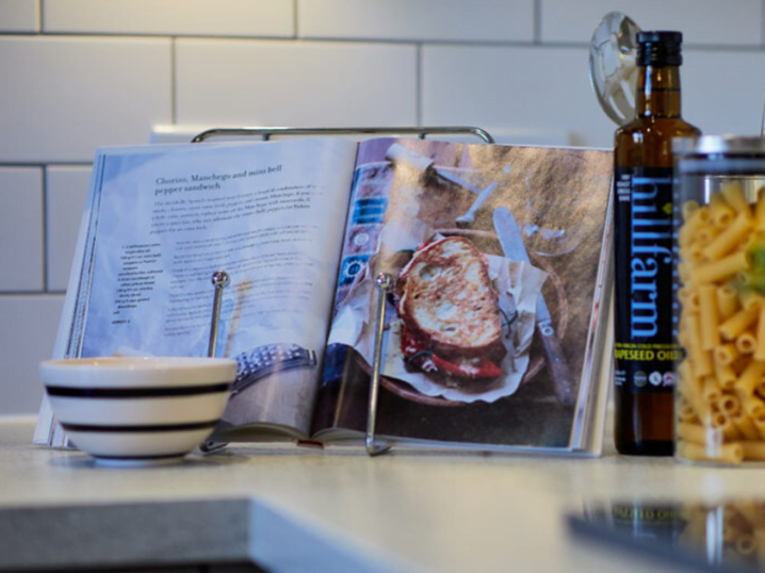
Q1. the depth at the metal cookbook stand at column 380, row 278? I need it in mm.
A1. around 1397 mm

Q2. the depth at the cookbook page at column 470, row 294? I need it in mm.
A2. around 1409 mm

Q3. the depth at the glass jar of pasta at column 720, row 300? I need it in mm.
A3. around 1298 mm

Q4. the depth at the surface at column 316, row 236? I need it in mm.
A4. around 1425 mm

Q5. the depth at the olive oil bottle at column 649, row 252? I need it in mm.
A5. around 1392 mm

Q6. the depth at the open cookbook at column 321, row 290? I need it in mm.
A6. around 1421 mm

